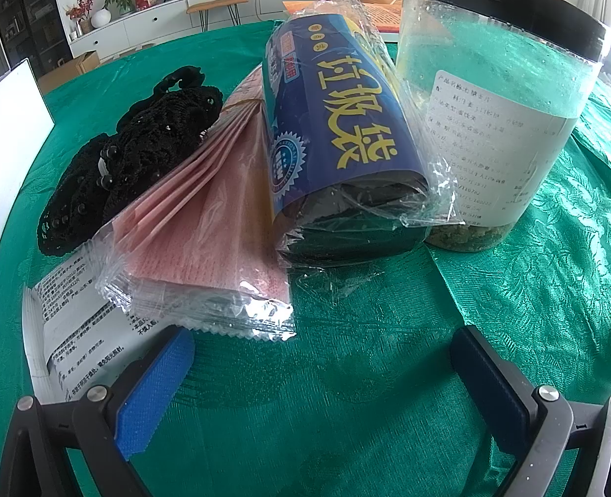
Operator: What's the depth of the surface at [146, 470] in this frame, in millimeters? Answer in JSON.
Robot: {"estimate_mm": 84}
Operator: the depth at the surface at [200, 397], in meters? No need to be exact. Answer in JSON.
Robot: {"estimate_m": 0.10}
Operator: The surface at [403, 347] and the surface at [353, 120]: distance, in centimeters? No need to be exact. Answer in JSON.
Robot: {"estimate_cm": 9}
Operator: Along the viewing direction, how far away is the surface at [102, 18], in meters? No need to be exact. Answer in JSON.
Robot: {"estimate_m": 1.66}
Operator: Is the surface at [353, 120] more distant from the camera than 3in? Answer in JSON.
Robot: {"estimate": true}
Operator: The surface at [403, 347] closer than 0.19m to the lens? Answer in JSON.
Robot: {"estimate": true}
